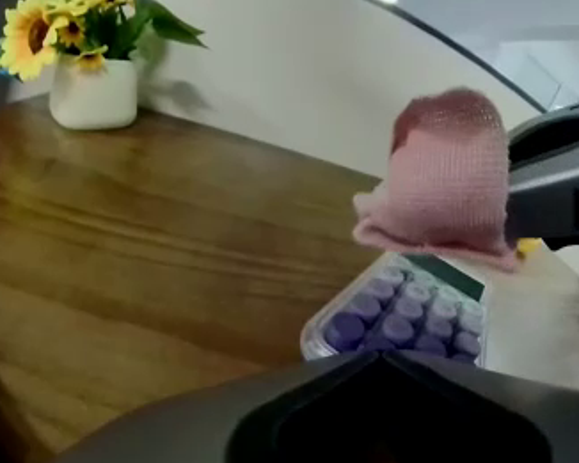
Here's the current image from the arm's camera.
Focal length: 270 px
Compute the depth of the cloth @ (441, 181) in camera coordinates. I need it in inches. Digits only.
3.1
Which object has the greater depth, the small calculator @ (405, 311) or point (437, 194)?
small calculator @ (405, 311)
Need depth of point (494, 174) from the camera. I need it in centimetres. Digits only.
6.6
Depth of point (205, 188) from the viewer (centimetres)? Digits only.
25.3
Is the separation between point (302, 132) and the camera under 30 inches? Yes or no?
yes
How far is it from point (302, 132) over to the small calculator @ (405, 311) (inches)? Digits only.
13.9
